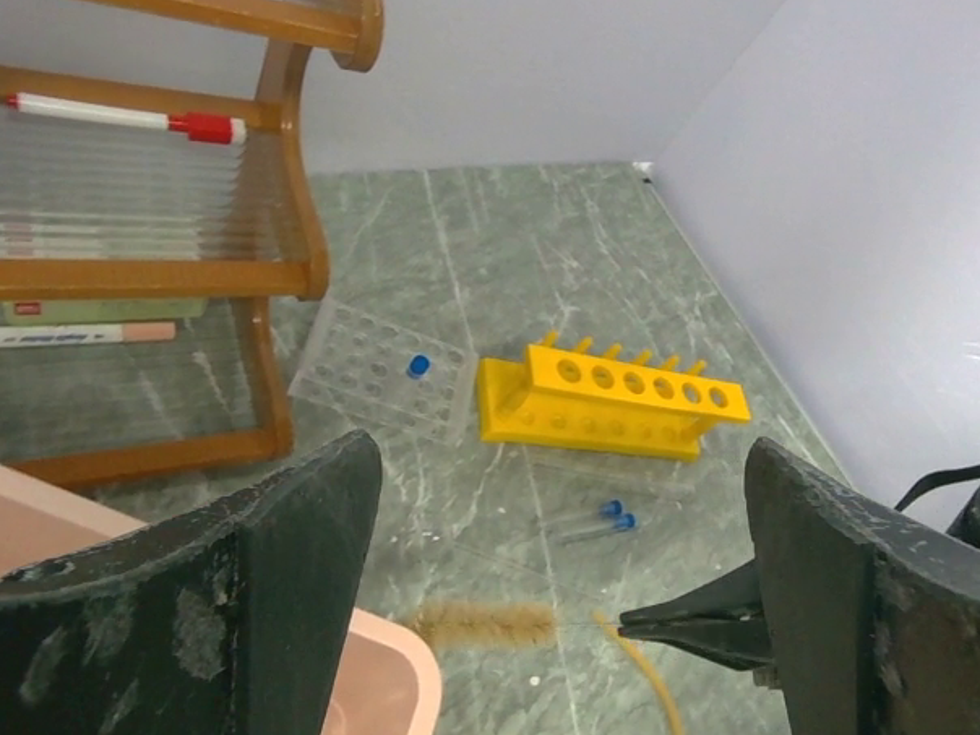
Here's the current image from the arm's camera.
the brown brush at (x=455, y=625) left/right of gripper:
Left.
fingertips to the brown brush at (x=455, y=625) along approach axis:
0.089 m.
